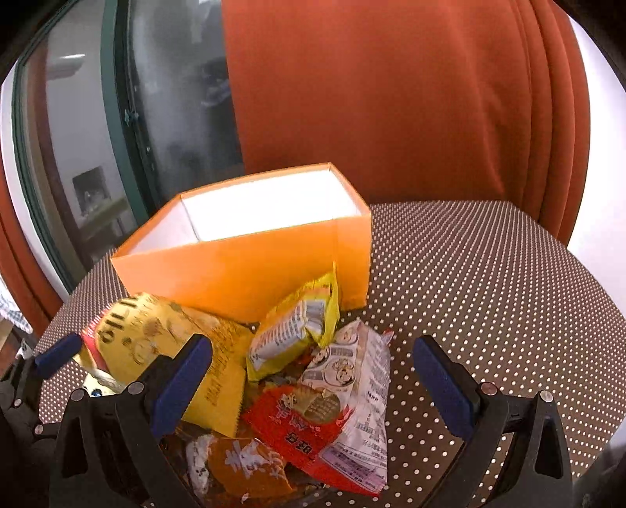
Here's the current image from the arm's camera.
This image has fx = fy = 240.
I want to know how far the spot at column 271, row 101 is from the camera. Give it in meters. Somewhere near 0.363 m.
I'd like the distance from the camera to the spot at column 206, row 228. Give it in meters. That's 0.454 m.
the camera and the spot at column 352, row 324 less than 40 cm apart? yes
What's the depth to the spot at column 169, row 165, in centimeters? The depth is 59.7 cm.
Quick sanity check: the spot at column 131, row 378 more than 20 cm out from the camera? no
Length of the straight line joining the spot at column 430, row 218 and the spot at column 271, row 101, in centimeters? 38.1 cm or so.
